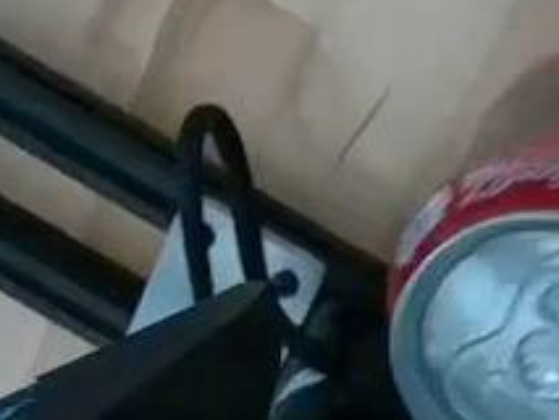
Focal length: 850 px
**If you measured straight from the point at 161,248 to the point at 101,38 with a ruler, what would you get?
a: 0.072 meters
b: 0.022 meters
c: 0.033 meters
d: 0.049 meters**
a

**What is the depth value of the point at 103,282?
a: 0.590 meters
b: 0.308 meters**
b

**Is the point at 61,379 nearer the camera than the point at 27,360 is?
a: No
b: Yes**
b

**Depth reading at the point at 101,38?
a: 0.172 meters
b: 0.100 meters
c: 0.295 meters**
c

